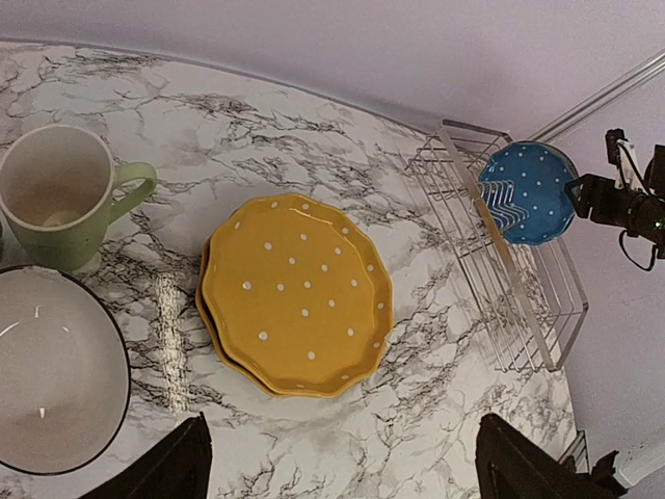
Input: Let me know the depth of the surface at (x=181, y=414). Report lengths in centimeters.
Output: It's 24.5 centimeters away.
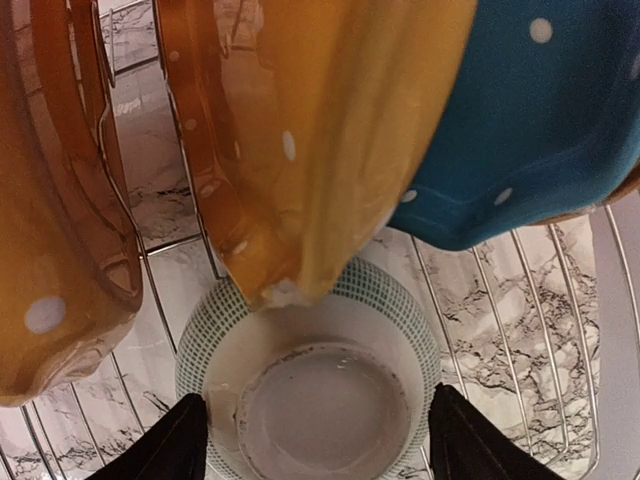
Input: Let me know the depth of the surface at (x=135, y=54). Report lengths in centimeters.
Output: It's 18.9 centimeters away.
